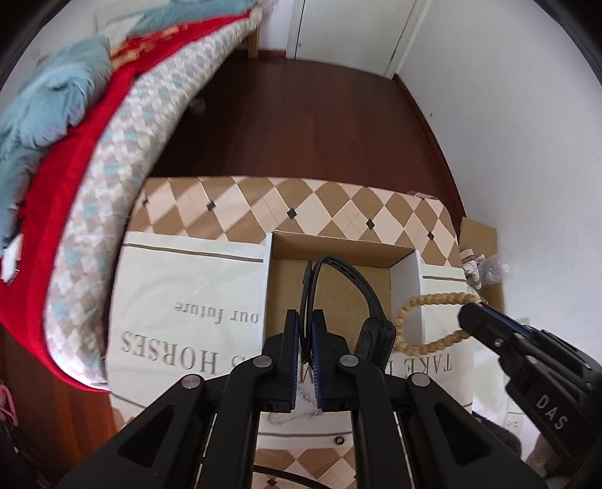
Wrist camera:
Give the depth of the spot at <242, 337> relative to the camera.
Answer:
26.3 cm
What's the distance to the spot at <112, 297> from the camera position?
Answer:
24.8 cm
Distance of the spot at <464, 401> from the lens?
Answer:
26.0 cm
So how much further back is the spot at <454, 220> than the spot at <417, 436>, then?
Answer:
91.6 cm
